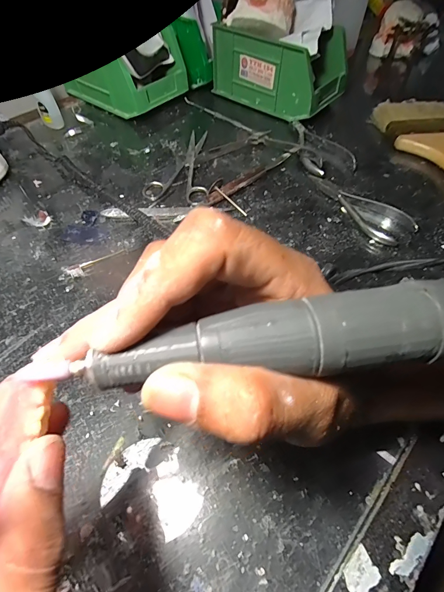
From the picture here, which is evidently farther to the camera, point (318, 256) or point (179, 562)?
point (318, 256)

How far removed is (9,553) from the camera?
84mm

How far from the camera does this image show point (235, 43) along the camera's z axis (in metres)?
0.434

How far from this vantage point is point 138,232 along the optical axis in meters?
0.322

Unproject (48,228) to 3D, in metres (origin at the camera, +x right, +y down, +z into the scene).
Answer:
(-0.172, -0.067, 0.325)

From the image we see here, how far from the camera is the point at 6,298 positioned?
0.277m

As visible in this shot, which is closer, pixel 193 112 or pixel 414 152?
pixel 414 152

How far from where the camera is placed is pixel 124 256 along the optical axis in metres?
0.306

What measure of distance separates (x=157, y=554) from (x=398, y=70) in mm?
805

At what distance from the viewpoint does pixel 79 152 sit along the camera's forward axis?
1.343 feet

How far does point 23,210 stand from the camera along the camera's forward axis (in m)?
0.341

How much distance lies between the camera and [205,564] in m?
0.176

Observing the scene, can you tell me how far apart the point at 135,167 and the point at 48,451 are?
35.1cm

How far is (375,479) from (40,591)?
18.6 cm

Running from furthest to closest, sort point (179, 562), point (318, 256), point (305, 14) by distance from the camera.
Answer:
point (305, 14) → point (318, 256) → point (179, 562)

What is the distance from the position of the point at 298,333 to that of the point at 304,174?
0.327 m

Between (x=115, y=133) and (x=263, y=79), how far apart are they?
0.213 metres

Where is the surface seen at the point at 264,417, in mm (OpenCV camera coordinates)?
(12, 33, 88)

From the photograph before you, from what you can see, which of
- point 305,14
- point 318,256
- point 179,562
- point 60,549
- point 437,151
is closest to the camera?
point 60,549

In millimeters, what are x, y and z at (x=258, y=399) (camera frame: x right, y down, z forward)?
(10, 28, 88)

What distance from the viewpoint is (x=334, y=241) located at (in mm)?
318

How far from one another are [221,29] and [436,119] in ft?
0.997

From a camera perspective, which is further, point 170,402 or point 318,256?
point 318,256
